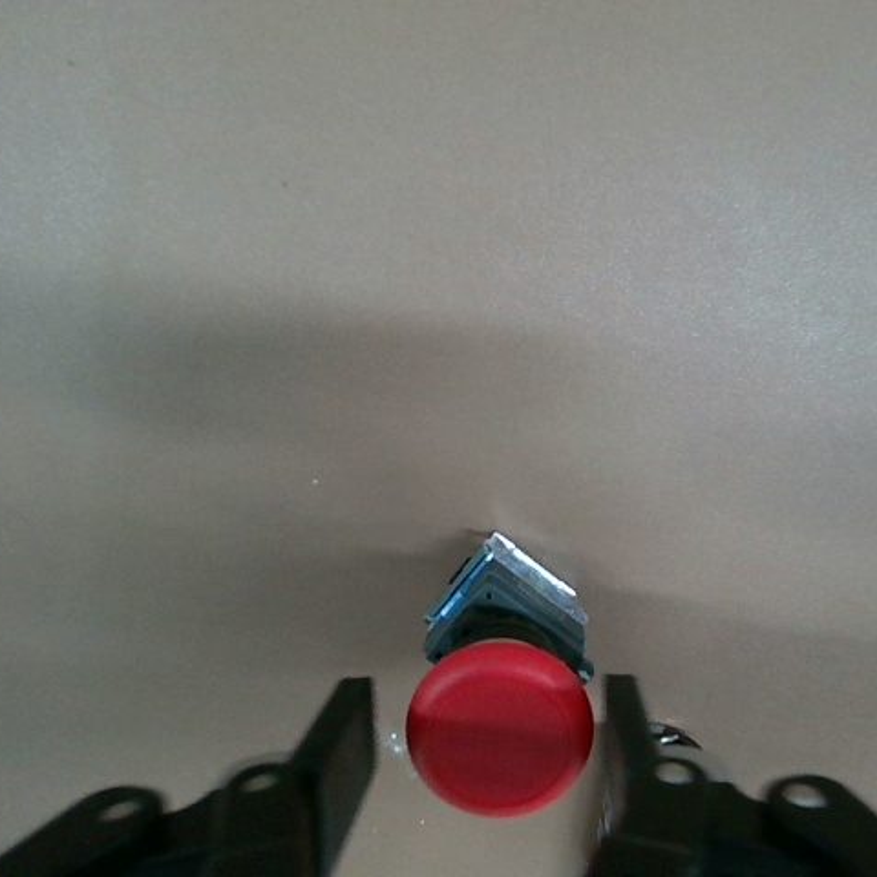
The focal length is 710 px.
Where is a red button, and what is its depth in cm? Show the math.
Location: (497, 717)
Edge pixels: (418, 687), (580, 768)
Apparent span = √((580 − 418)² + (768 − 687)²) = 181 px
Real span ≈ 3.6 cm
Distance from the camera = focal length × real span ÷ apparent span = 710 × 3.6 ÷ 181 = 14.1 cm
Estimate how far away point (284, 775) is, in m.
0.116
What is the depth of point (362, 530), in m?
0.208
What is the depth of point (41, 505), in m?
0.205
